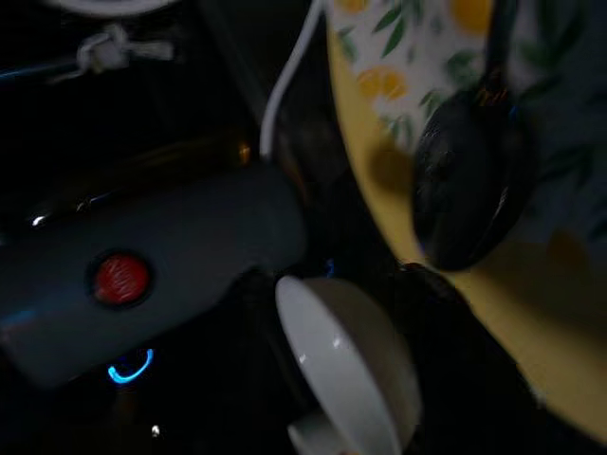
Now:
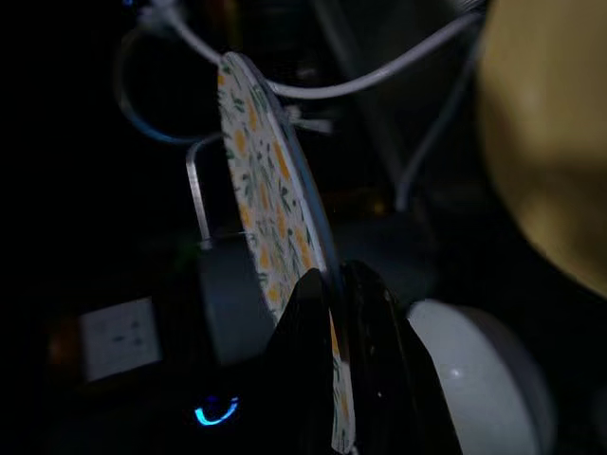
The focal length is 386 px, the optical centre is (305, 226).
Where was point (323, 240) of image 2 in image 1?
moved
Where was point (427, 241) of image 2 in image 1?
[295, 191]
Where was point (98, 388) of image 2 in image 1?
out of view
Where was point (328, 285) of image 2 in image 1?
on the gripper
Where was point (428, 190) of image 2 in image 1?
[293, 128]
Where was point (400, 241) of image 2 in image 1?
[263, 196]
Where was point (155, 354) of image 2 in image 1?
out of view
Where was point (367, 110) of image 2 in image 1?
[215, 27]
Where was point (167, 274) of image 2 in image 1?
out of view
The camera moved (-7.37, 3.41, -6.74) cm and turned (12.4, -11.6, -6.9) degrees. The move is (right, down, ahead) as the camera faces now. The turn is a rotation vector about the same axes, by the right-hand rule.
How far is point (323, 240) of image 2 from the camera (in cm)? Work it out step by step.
Match in image 1: it moved, so can't triangulate
Estimated depth ≈ 9.9 cm
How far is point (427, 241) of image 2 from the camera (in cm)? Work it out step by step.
Match in image 1: (295, 191)
Lens distortion: small
With the camera's turn undone = (295, 191) rotated by (-12.4, 11.6, 6.9) degrees = (373, 279)
Disparity in x = 373 - 427 = -54 px
Pixels from centre = 373 - 305 = 68 px
Depth = (focal length · move right - pixels from centre · move ahead) / disparity = (386 · (-7.37) - 68 · (-6.74)) / (-54) = (-2844.82 - (-458.32)) / (-54) = -2386.5 / (-54) = 44.2 cm
